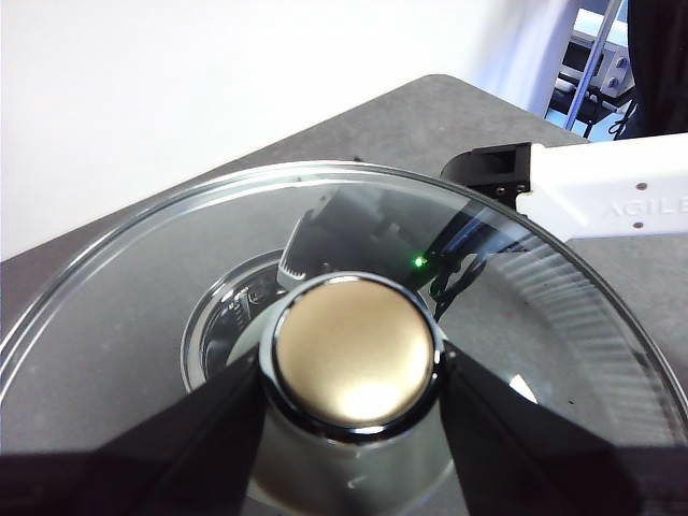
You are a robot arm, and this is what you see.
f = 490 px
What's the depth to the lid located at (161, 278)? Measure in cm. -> 19.9 centimetres
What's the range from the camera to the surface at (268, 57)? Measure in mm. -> 829 millimetres
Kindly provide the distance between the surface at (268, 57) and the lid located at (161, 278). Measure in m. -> 0.723 metres
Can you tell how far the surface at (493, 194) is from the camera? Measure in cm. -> 33.2 centimetres
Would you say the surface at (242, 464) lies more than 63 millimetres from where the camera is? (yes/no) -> yes
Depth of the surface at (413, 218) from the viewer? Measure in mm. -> 220 millimetres
